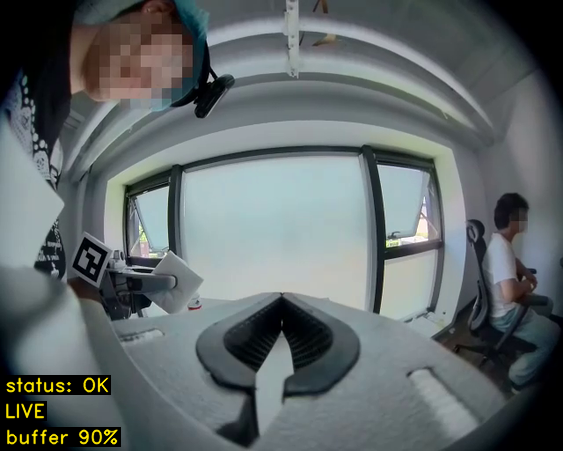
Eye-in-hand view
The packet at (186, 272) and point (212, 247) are 91.9 cm apart.
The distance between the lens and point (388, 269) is 94.6 cm.
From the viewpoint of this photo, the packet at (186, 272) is 20.5 cm away.
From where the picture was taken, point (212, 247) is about 102.3 cm away.
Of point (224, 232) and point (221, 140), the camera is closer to point (221, 140).
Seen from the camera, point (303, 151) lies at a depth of 95.6 cm.
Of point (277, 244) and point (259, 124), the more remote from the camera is point (277, 244).
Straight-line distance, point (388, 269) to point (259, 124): 146.7 cm.
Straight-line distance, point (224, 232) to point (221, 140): 68.9 cm.
